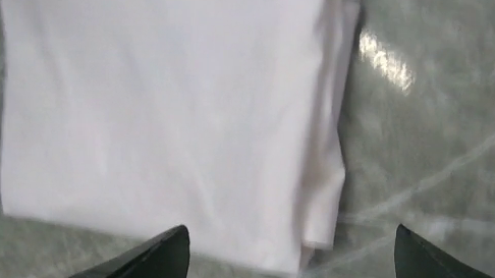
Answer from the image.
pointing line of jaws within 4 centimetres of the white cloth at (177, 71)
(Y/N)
N.
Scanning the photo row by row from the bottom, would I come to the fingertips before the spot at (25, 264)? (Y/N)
N.
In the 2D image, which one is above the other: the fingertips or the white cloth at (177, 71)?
The white cloth at (177, 71).
